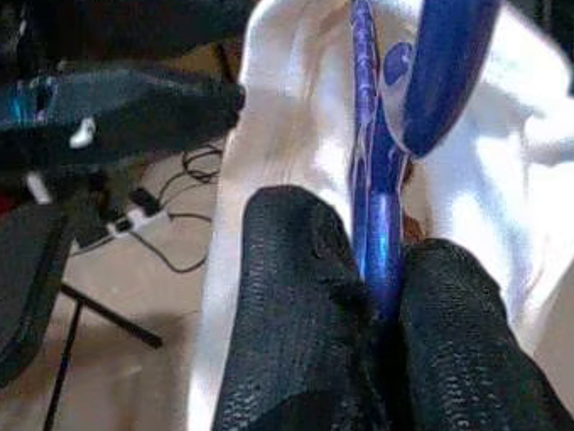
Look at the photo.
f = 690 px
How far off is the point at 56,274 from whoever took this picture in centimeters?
99.0

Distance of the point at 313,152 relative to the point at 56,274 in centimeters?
88.5

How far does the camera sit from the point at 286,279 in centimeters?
7.1

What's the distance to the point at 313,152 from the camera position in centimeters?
17.8

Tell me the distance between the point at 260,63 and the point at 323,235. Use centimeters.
10.1

